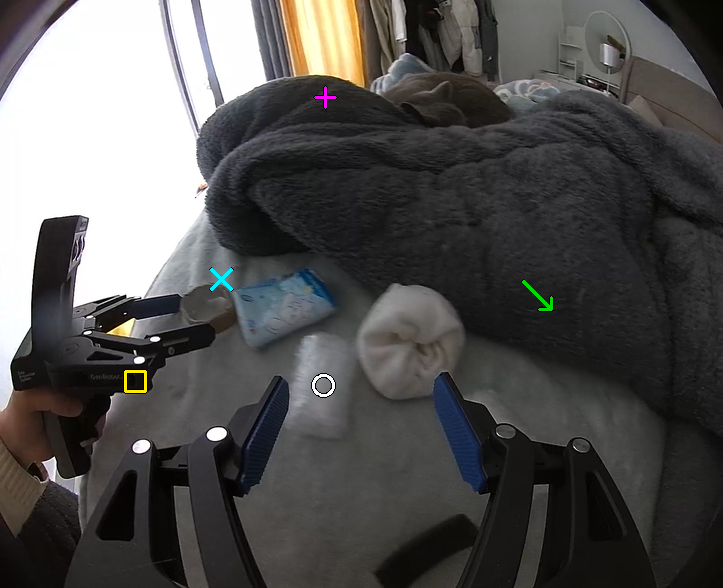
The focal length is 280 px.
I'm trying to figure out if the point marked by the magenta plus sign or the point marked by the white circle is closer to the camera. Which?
The point marked by the white circle
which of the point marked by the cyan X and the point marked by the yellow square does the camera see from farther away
The point marked by the cyan X
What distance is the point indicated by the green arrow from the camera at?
13.9 cm
